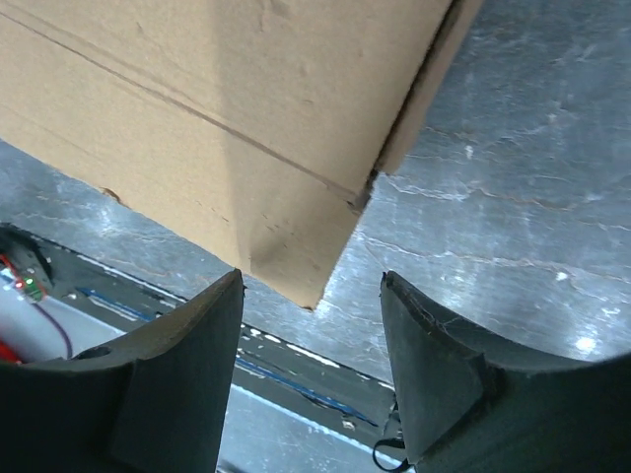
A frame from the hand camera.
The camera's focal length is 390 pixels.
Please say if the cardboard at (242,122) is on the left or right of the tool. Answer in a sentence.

In this image, the cardboard sits on the gripper's left.

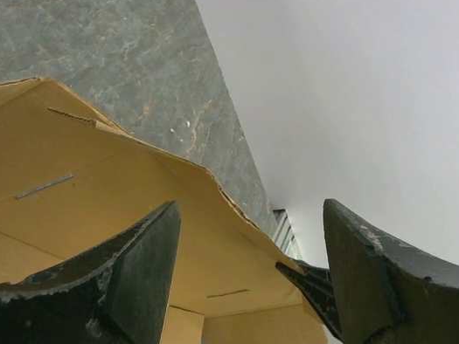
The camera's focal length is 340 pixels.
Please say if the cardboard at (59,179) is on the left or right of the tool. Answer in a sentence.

In this image, the cardboard at (59,179) sits on the gripper's left.

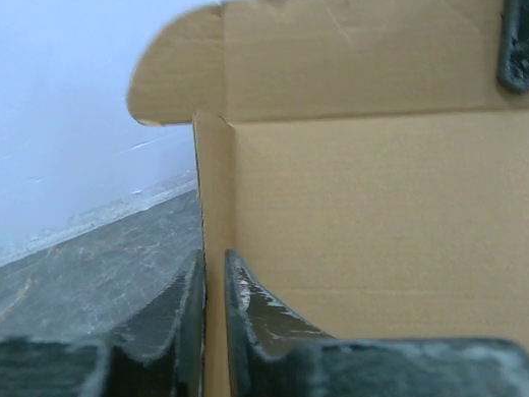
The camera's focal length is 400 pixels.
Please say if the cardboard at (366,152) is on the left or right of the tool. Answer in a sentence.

In this image, the cardboard sits on the gripper's right.

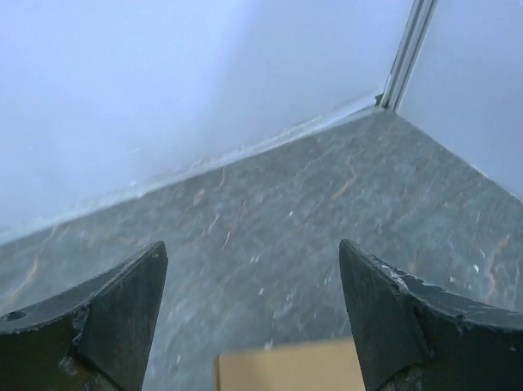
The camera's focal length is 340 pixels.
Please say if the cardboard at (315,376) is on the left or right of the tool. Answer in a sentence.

In this image, the cardboard sits on the gripper's right.

